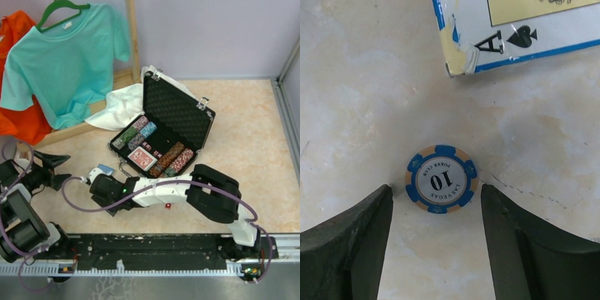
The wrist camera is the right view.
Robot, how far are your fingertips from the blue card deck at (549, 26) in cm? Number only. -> 9
